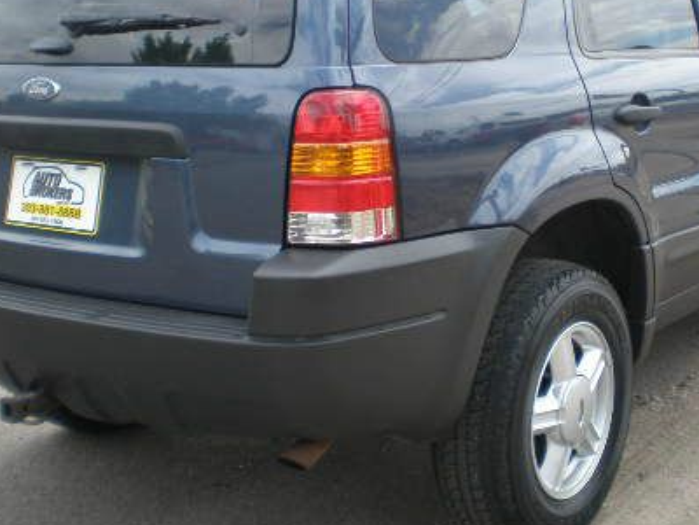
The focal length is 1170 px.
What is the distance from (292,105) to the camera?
2600mm

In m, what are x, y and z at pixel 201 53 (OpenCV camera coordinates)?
(-0.35, -0.49, 2.74)

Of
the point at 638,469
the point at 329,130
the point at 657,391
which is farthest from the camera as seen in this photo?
the point at 657,391

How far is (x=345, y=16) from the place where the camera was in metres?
2.64

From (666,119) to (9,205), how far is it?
6.45ft

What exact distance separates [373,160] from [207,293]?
19.5 inches

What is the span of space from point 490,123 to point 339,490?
1.39 m

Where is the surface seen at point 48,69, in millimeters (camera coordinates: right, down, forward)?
(-762, -488, 2949)

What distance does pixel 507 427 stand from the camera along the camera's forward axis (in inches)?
116

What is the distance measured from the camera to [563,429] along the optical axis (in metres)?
3.17

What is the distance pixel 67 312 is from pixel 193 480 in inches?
43.9

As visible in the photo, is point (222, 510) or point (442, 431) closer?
point (442, 431)

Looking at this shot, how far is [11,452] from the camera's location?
404cm

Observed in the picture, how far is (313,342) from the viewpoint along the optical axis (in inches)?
101

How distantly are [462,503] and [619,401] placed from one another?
635 mm

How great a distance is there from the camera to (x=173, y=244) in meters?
2.74

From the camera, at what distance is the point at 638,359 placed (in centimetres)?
368

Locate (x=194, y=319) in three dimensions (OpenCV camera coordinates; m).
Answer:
(-0.36, 0.13, 2.71)

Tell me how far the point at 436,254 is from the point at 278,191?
1.29 feet

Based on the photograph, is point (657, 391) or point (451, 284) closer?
point (451, 284)

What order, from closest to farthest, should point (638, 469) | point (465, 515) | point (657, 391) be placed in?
point (465, 515)
point (638, 469)
point (657, 391)

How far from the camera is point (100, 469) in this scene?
390 centimetres

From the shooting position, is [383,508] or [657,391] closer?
[383,508]
